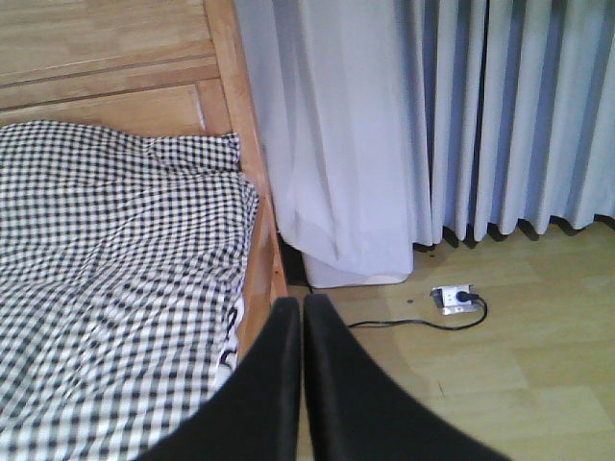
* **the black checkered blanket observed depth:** 94.0 centimetres
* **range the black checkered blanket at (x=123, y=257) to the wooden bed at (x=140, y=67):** 50.4 centimetres
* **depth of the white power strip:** 142.9 centimetres
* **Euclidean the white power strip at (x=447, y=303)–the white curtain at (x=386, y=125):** 55.8 centimetres
